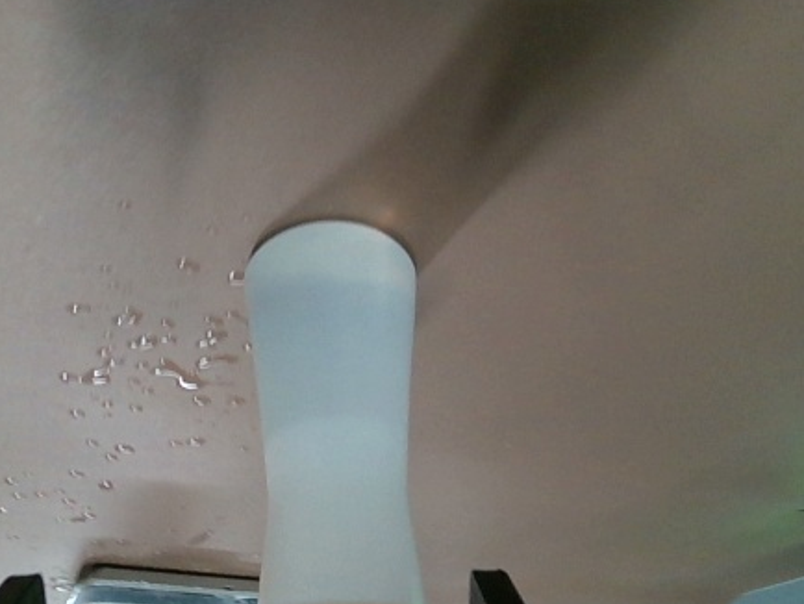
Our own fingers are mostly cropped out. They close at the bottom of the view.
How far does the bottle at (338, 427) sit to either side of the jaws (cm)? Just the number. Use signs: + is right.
2.2
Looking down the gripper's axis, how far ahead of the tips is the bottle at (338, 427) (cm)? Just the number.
7.9
